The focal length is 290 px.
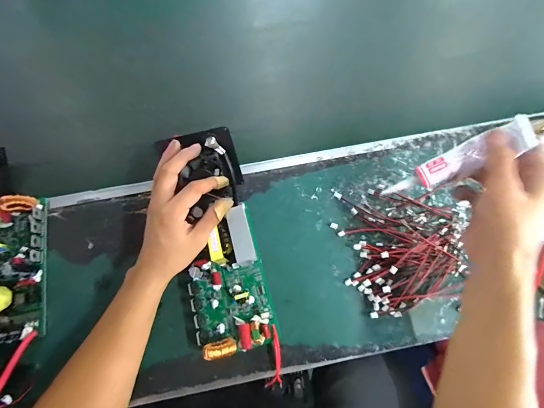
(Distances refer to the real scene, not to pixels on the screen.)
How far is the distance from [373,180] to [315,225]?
112 millimetres

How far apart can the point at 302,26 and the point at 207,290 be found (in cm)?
111.6

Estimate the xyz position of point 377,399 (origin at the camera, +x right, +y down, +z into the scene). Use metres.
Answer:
(0.187, 0.345, 0.511)

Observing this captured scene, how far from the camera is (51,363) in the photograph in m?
0.359

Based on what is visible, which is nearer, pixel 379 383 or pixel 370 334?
pixel 370 334

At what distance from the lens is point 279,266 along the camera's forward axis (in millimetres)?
408

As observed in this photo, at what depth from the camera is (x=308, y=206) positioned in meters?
0.421

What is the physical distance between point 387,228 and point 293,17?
989 millimetres

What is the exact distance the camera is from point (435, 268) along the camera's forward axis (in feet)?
1.249

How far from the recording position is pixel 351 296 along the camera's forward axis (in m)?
0.388

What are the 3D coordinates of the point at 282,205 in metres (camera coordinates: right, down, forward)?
(0.015, 0.002, 0.425)

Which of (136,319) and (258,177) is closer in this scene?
(136,319)

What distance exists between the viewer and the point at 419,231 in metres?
0.402

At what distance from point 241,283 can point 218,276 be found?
0.106 feet

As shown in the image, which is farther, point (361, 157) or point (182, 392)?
point (361, 157)

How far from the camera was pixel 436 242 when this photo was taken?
387 mm

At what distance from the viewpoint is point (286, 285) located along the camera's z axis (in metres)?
0.399

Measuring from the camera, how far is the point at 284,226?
419 millimetres

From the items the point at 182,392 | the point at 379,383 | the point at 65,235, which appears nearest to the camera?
the point at 182,392

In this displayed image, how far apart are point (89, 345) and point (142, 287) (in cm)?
8.4

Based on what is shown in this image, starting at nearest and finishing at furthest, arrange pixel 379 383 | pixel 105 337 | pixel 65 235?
pixel 105 337 < pixel 65 235 < pixel 379 383

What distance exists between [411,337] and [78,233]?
1.570 ft

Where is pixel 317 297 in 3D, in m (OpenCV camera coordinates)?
(0.062, 0.127, 0.392)
